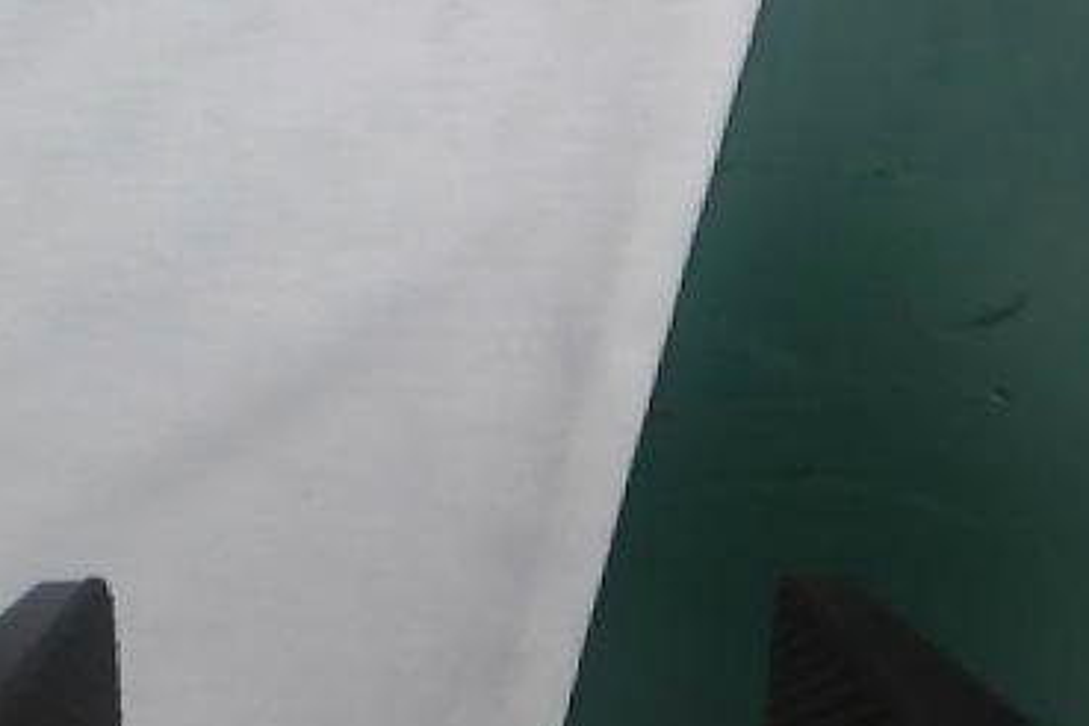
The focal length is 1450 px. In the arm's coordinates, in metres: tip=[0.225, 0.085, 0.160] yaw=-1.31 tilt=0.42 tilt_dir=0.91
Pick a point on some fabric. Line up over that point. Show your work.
Fabric: pixel (113, 119)
Going straight down, the gripper lands at: (574, 520)
Offset right in the picture ≈ -0.069 m
Offset up in the picture ≈ 0.055 m
Picture right, in the arm's axes = (cos(yaw), sin(yaw)) = (cos(-1.31), sin(-1.31)) = (0.258, -0.966)
Picture up, in the arm's axes = (-sin(yaw), cos(yaw)) = (0.966, 0.258)
Move = offset right * picture right + offset up * picture up = -0.069 * (0.258, -0.966) + 0.055 * (0.966, 0.258) = (0.035, 0.081) m
Target = tip + move = (0.225, 0.085) + (0.035, 0.081) = (0.260, 0.166) m
Length of the move = sqrt(0.035^2 + 0.081^2) = 0.088 m
Lined up before the move (within 0.02 m)? 0.088 >= 0.02, so no
